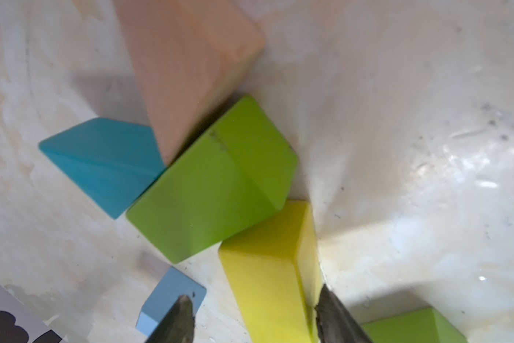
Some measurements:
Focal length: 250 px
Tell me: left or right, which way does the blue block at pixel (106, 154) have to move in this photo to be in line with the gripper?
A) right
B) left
A) right
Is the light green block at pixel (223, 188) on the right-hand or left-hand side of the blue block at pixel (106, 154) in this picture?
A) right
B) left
A) right
